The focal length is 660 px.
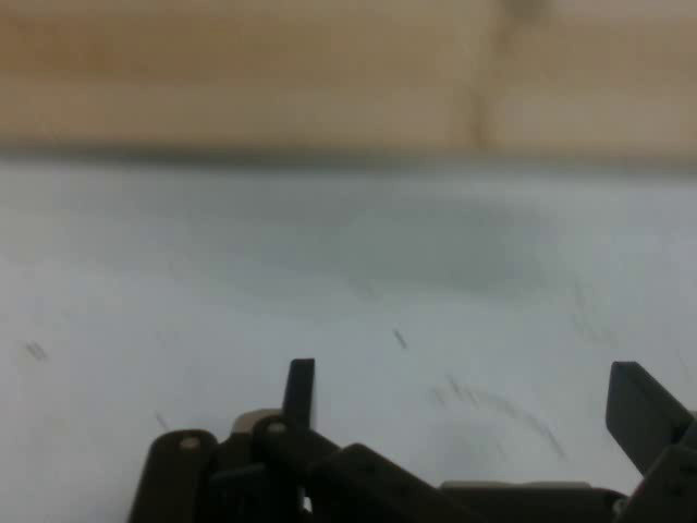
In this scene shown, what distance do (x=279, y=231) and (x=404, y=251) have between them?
0.053m

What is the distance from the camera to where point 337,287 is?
0.270 metres

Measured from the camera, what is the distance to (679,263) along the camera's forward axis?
26.7 centimetres

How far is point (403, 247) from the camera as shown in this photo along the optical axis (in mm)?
272

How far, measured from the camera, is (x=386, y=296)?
0.268 metres

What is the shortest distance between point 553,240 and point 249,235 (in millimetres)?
125

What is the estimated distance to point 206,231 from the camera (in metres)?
0.276

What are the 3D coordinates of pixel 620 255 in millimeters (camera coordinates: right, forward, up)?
(109, 268, 2)

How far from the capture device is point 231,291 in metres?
0.271

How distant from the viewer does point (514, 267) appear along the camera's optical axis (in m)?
0.268

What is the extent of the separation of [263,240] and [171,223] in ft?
0.129

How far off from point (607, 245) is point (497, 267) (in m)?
0.045

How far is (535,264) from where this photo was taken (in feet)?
0.880

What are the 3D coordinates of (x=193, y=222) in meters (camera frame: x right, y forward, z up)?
(-0.065, 0.277, 0.016)
